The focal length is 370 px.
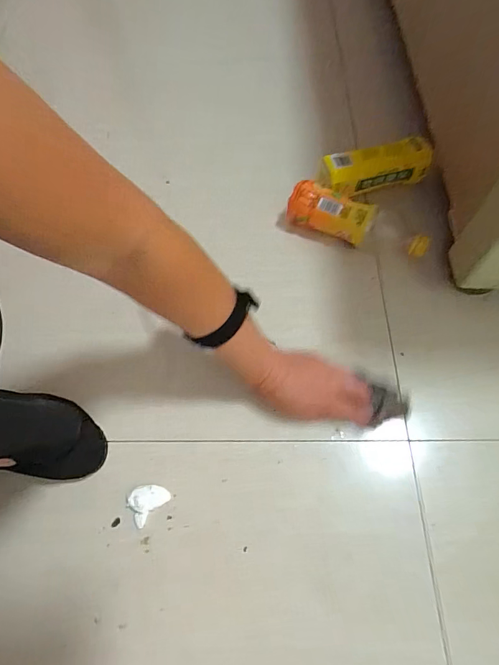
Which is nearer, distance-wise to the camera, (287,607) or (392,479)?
(287,607)

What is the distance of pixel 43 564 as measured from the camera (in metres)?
0.410

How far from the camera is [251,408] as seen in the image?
1.545ft

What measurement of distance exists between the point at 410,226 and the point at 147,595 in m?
0.570

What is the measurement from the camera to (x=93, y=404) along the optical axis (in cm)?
48.2

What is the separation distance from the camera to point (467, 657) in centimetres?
35.3

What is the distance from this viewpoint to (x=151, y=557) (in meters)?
0.406

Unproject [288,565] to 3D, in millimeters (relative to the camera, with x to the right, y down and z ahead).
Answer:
(42, 250, 398)

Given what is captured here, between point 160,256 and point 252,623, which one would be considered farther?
point 252,623

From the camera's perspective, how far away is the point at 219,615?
380 millimetres

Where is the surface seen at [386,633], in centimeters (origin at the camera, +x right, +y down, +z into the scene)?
(13.5, 29.7, 36.5)

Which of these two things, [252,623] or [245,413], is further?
[245,413]

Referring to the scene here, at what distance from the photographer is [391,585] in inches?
15.00

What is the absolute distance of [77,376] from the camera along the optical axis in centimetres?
49.7

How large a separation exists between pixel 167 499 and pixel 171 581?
8.0cm

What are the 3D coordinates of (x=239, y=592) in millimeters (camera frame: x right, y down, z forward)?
(-10, 273, 389)

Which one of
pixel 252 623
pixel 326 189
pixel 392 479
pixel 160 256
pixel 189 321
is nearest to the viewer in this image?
pixel 160 256

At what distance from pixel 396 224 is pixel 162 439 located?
44.2cm

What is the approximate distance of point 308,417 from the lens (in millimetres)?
452

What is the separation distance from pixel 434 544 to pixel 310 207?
1.475 ft

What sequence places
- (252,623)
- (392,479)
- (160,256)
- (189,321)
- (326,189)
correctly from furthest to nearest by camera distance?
1. (326,189)
2. (392,479)
3. (252,623)
4. (189,321)
5. (160,256)

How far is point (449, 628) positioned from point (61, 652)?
1.278 feet

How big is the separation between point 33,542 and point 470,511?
0.490 m
